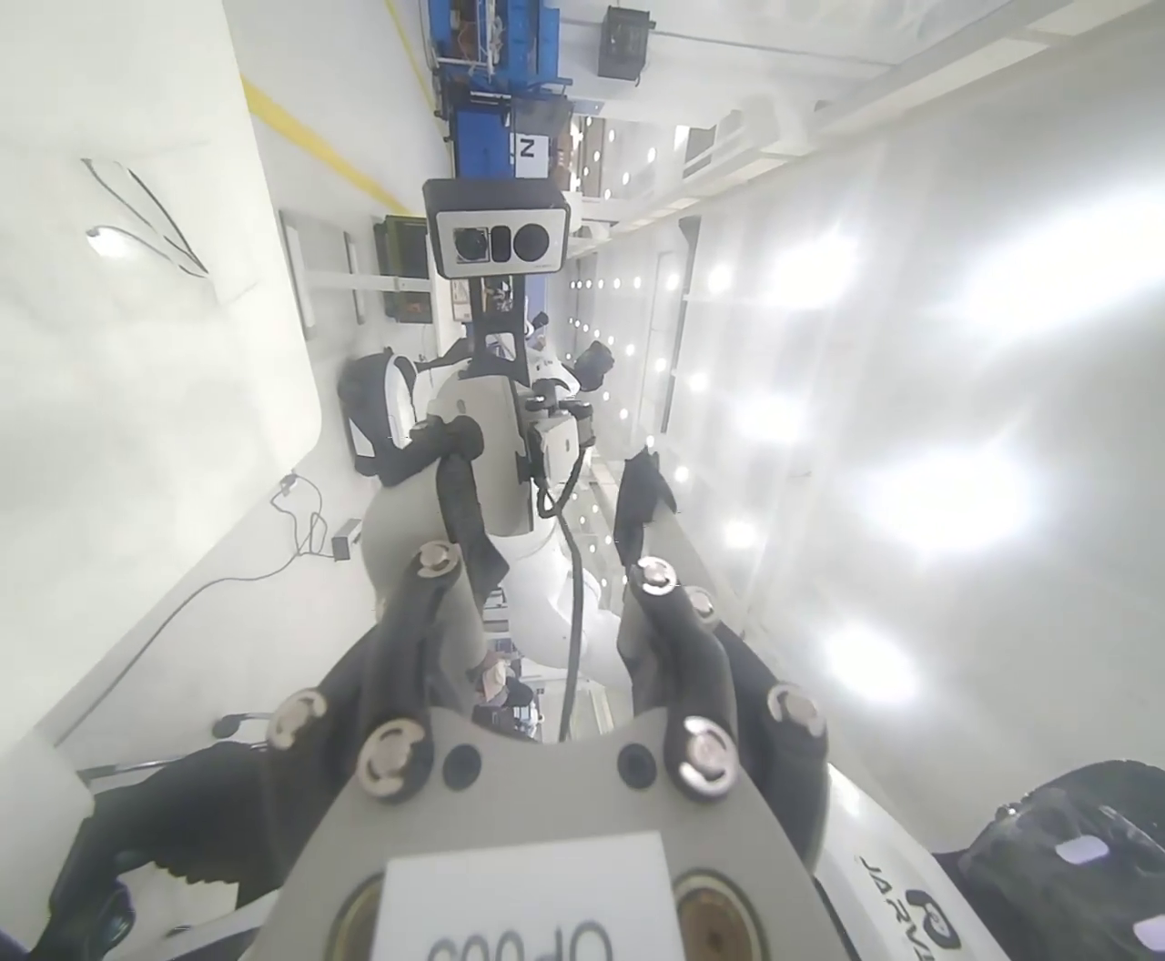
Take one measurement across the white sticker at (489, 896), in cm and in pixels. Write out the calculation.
Real size ~ 3.4 cm
Edges: (379, 896), (673, 896)
Size in pixels = 673 - 379 = 294 px
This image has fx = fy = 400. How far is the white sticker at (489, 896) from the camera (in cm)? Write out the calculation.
Distance = focal length * real size / size in pixels = 400 * 3.4 / 294 = 4.6 cm
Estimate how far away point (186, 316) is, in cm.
31.6
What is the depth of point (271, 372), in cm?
43.2
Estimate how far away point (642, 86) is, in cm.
493.3
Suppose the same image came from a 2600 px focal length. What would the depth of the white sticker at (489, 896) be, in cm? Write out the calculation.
Distance = focal length * real size / size in pixels = 2600 * 3.4 / 294 = 30.1 cm
